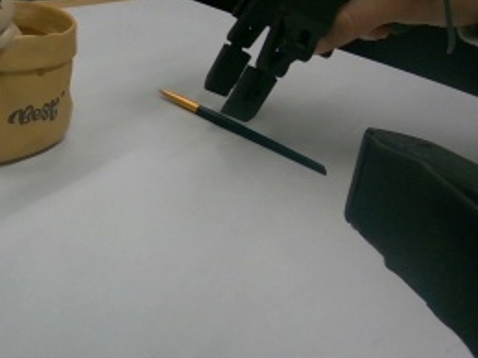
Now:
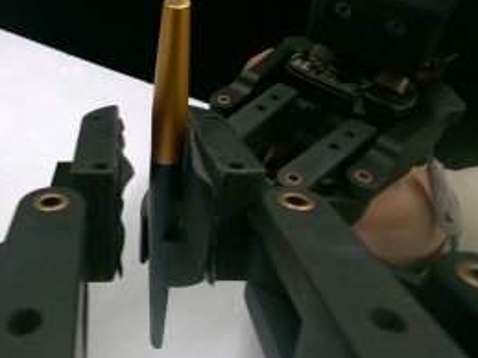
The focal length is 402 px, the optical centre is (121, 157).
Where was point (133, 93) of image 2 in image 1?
hidden
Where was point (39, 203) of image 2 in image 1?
on the gripper
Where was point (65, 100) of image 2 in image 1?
hidden
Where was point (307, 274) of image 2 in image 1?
on the gripper
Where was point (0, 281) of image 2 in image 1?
on the gripper
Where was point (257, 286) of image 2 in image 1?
on the gripper
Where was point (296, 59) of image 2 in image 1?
moved
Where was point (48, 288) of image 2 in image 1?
on the gripper
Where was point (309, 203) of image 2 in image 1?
on the gripper
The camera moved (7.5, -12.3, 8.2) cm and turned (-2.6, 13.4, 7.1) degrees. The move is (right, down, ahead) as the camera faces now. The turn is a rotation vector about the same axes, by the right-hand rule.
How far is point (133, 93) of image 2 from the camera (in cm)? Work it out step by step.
Match in image 1: hidden, so can't triangulate
Depth ≈ 50.5 cm
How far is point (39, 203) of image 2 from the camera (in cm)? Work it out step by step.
Match in image 1: it moves with the camera, so can't triangulate
Depth ≈ 7.5 cm
